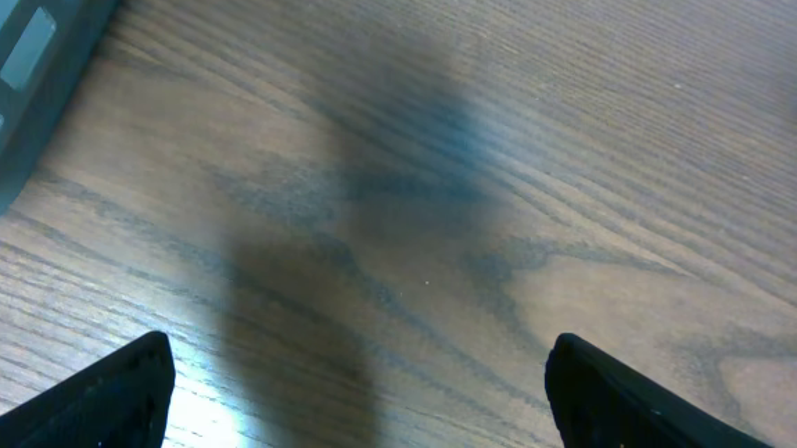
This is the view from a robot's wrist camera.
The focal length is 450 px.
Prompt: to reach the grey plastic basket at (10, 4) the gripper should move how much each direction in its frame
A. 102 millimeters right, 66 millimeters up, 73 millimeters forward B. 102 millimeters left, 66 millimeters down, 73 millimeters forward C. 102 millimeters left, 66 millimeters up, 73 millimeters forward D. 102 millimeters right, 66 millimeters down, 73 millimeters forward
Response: C. 102 millimeters left, 66 millimeters up, 73 millimeters forward

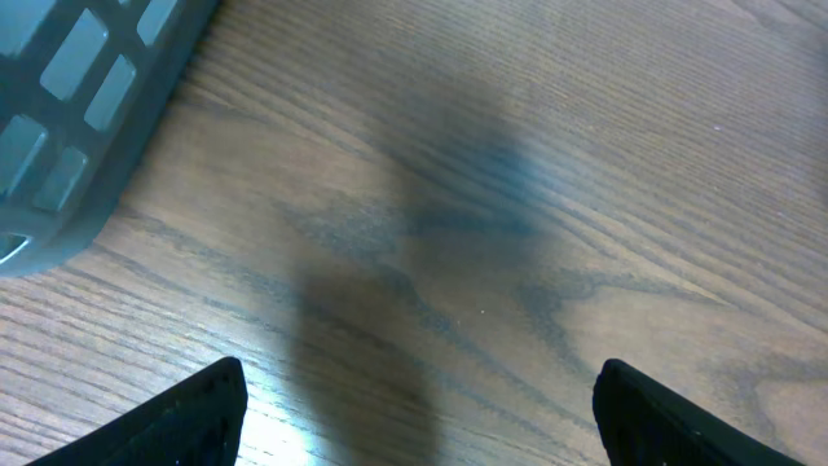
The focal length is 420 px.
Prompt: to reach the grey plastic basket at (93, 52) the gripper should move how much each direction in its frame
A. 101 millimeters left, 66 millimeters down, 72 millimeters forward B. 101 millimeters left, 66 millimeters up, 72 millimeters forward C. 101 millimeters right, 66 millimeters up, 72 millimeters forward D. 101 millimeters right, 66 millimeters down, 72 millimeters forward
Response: B. 101 millimeters left, 66 millimeters up, 72 millimeters forward

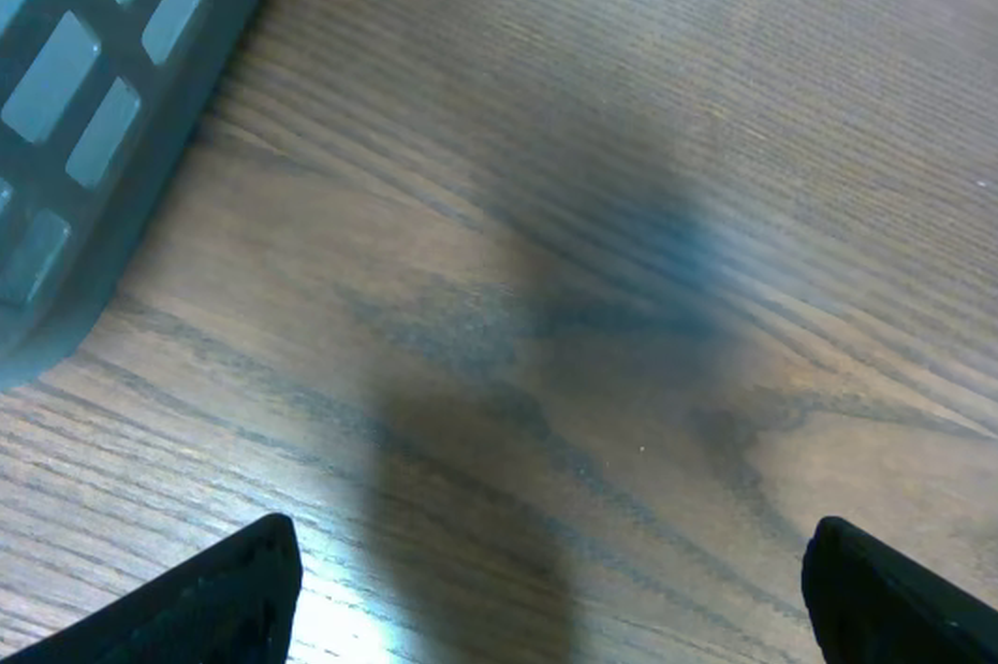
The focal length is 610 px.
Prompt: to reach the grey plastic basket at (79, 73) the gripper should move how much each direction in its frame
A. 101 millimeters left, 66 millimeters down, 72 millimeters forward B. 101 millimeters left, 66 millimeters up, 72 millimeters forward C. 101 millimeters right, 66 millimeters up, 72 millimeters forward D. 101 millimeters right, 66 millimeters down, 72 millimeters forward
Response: B. 101 millimeters left, 66 millimeters up, 72 millimeters forward

